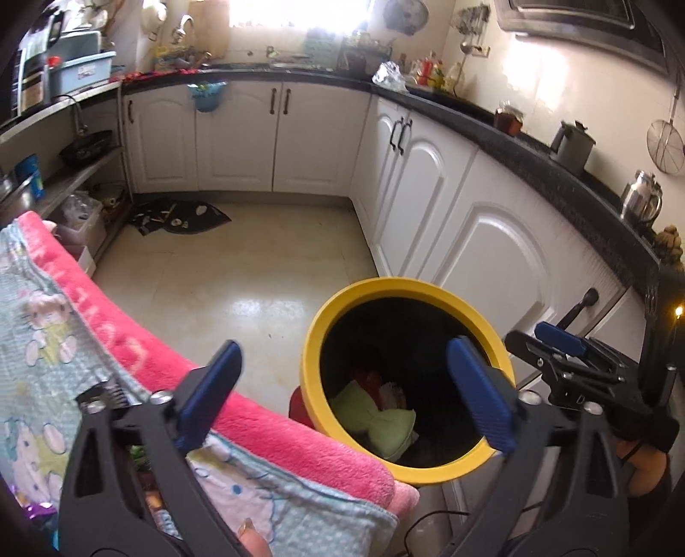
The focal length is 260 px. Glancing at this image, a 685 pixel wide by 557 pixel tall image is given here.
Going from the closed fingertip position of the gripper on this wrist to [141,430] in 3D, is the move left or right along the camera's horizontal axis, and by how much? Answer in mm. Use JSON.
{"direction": "left", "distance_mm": 55}

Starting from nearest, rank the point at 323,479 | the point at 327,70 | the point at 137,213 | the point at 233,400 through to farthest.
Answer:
the point at 323,479 → the point at 233,400 → the point at 137,213 → the point at 327,70

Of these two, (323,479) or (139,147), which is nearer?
(323,479)

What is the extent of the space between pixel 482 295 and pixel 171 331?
2.995ft

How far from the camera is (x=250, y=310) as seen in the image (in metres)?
0.901

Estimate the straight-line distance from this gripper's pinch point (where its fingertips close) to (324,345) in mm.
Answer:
168

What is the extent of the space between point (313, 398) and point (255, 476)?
10.4 centimetres

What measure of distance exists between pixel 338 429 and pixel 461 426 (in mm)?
218

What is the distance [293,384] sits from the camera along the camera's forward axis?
0.734 m

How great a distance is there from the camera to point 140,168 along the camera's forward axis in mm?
1031

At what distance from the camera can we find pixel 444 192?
1.887 ft

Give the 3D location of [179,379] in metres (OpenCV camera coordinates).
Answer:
(-0.127, 0.084, 0.166)

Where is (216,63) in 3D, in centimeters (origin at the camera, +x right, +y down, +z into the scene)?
(-78.7, -131.5, 112.5)

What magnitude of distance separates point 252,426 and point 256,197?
134.7 centimetres

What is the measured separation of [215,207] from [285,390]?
3.459 feet

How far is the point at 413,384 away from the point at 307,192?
3.797 feet

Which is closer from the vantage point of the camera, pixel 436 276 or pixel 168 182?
pixel 436 276

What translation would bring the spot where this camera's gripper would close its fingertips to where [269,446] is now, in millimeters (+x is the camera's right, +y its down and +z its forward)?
(-50, 84, 16)

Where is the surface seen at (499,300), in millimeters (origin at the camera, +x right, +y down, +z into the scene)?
(276, 48, 402)

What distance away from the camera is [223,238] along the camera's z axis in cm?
114.0

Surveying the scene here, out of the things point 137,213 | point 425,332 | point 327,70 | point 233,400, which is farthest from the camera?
point 327,70

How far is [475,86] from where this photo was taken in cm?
104.9

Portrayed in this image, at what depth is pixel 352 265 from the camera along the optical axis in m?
1.172

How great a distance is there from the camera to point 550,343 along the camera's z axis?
7.37 inches

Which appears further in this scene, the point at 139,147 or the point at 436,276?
the point at 139,147

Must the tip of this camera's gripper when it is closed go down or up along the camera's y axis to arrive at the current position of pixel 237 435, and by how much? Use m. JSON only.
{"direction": "down", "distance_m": 0.077}

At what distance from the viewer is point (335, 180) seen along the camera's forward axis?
52.46 inches
